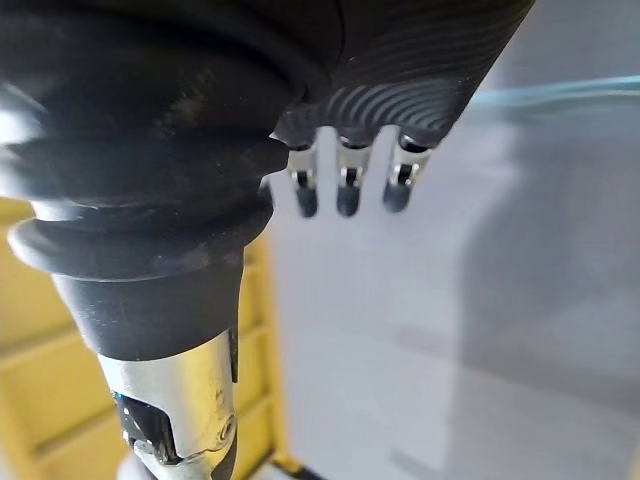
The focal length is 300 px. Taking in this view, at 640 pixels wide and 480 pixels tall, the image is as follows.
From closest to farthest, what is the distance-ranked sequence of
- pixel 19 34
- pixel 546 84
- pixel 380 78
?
pixel 19 34 → pixel 380 78 → pixel 546 84

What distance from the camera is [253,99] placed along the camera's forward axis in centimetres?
7.4

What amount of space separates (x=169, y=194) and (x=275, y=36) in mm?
59

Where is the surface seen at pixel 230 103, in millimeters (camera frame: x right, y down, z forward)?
(-19, -35, 70)

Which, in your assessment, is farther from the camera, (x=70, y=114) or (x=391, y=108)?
(x=391, y=108)

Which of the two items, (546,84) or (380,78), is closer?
(380,78)

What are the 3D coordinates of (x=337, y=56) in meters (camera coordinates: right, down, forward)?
(0.008, -0.063, 0.096)

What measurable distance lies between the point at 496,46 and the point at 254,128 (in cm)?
8.2

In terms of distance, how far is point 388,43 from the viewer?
0.256 feet

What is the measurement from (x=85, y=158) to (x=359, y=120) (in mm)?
103

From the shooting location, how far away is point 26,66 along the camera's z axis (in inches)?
2.82

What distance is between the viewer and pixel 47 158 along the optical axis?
6.2cm

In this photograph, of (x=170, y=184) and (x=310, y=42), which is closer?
(x=170, y=184)

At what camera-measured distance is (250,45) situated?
0.073 meters

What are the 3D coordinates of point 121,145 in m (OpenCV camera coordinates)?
(-0.039, -0.022, 0.061)

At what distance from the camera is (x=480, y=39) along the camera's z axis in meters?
0.079

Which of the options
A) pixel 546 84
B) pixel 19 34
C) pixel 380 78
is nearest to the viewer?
pixel 19 34

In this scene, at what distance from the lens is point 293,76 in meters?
0.077

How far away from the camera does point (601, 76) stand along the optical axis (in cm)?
50.3

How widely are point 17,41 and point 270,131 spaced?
0.066m

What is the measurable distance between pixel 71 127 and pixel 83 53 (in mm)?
14

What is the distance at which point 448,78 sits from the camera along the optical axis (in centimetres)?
9.2
